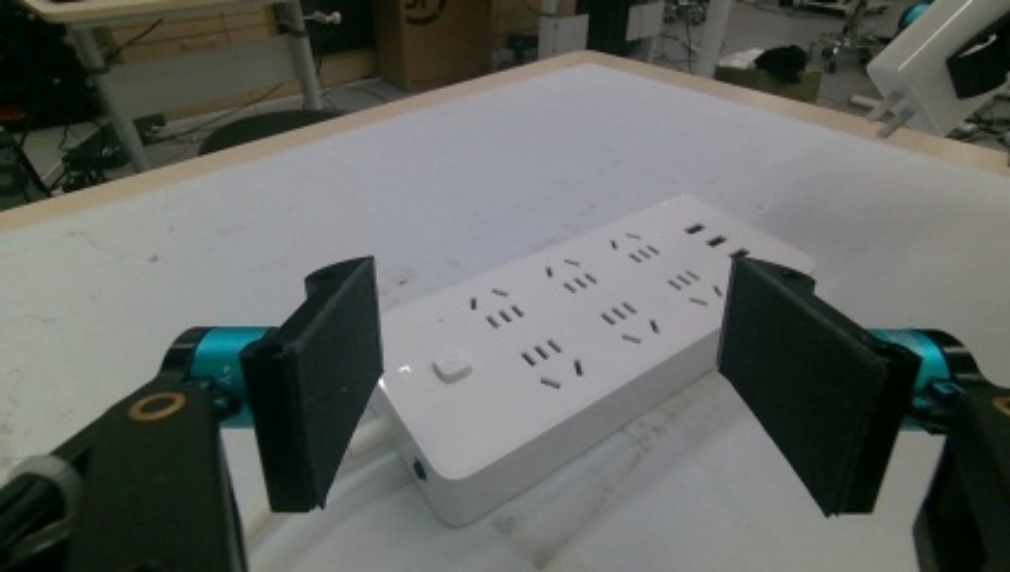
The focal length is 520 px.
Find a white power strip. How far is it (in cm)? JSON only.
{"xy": [549, 349], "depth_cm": 20.5}
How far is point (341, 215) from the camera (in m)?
0.34
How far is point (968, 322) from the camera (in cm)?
26.6
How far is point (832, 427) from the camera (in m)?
0.08
